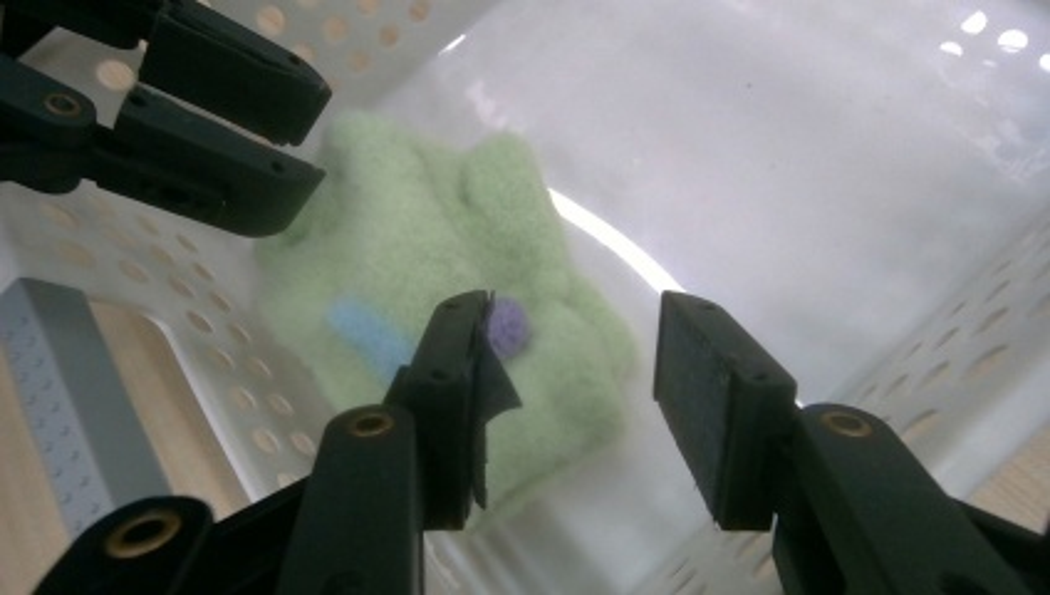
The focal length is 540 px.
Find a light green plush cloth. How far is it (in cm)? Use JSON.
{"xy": [427, 224], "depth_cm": 12.8}
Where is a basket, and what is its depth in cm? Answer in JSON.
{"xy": [793, 152], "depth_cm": 17.3}
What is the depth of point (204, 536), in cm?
5.5
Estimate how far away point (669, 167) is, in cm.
18.1
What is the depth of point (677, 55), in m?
0.193
